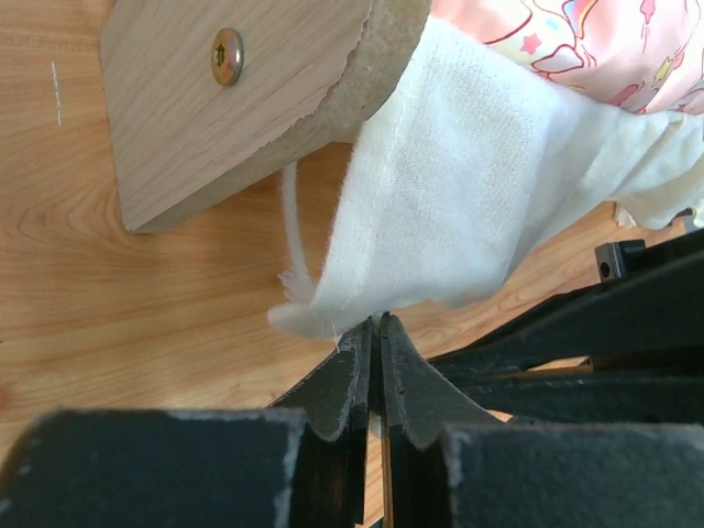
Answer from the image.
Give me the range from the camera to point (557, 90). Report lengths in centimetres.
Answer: 12.6 centimetres.
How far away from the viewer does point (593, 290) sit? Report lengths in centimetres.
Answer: 15.1 centimetres.
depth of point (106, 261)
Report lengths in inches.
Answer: 6.9 inches.
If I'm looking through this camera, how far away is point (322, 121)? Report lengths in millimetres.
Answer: 89 millimetres.
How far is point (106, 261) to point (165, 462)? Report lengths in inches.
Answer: 6.4 inches.
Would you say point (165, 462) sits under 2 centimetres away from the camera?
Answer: No.
